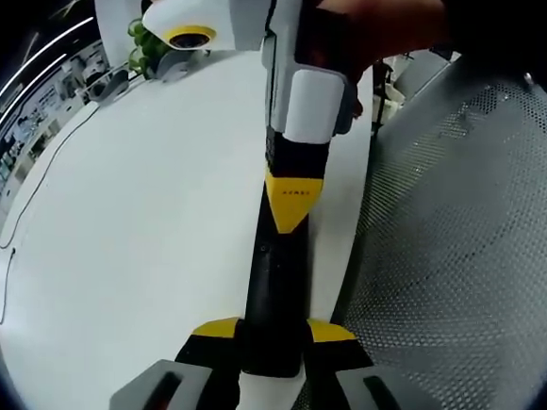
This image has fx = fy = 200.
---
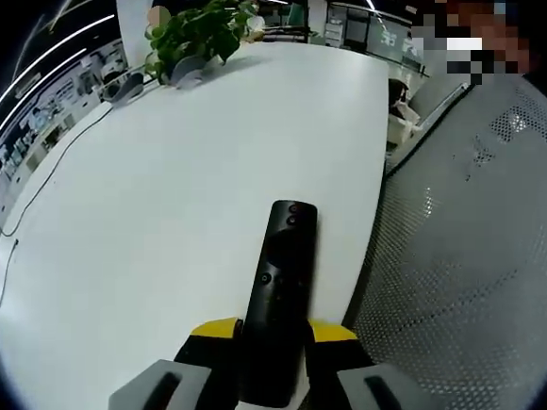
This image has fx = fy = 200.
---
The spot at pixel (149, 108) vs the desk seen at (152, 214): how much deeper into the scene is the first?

19.3 centimeters.

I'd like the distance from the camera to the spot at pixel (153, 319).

11.3 centimeters.

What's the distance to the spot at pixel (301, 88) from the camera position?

35.8 centimeters.

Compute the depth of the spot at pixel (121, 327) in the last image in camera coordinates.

10.4 centimeters.

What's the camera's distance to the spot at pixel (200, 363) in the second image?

5.6 centimeters.

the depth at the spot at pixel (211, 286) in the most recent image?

13.1 centimeters.

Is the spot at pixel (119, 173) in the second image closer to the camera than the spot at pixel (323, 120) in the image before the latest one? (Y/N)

N.

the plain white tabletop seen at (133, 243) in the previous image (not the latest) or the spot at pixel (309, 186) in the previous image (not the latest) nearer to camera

The spot at pixel (309, 186) in the previous image (not the latest).

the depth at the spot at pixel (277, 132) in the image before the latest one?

8.1 centimeters.

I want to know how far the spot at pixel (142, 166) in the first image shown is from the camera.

20.6 centimeters.

